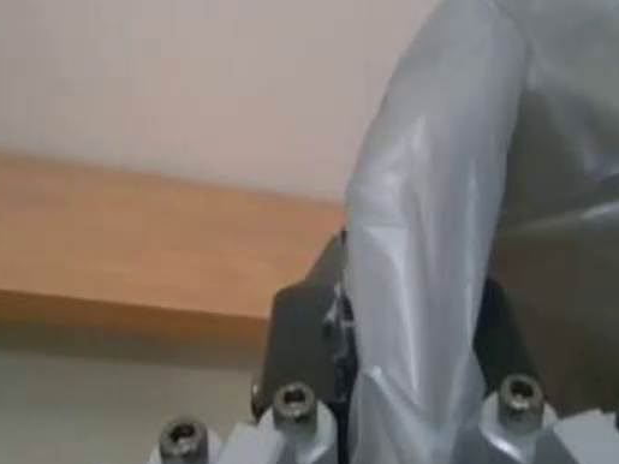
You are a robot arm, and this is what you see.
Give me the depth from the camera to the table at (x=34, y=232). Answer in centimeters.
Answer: ~40.7 centimeters
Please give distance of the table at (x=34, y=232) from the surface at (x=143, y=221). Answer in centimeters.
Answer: ~8.8 centimeters
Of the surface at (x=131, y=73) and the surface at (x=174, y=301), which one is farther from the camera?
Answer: the surface at (x=131, y=73)
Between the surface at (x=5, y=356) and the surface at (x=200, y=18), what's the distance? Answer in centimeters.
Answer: ~36.6 centimeters
